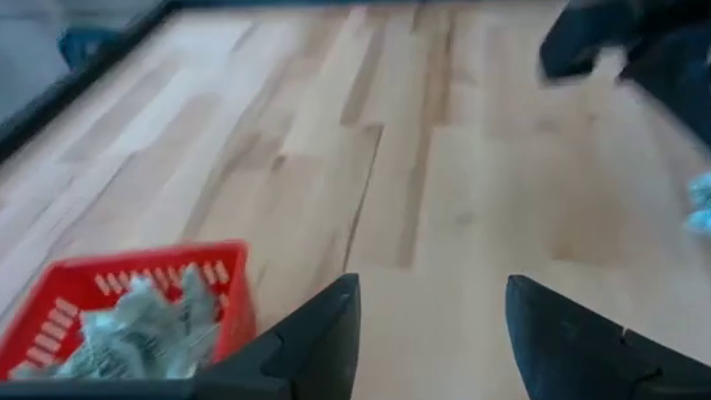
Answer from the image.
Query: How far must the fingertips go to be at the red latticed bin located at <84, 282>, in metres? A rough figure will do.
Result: about 0.23 metres
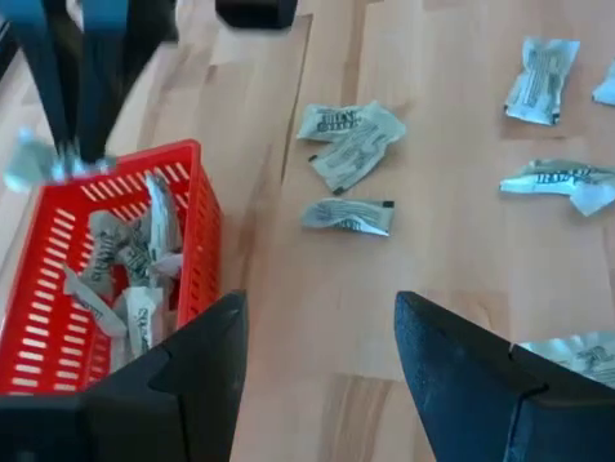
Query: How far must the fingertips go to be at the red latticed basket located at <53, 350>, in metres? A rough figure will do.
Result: about 0.20 metres
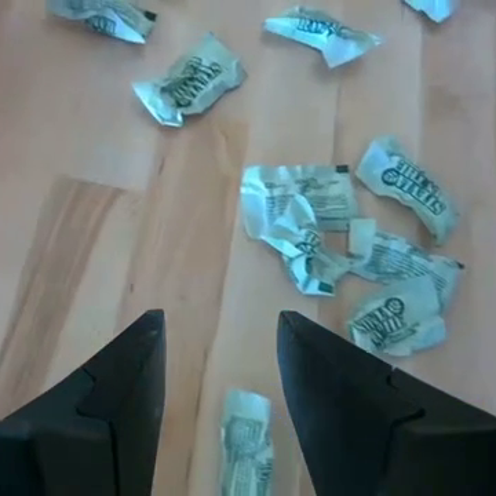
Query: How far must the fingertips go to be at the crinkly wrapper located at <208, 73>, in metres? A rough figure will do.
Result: about 0.15 metres
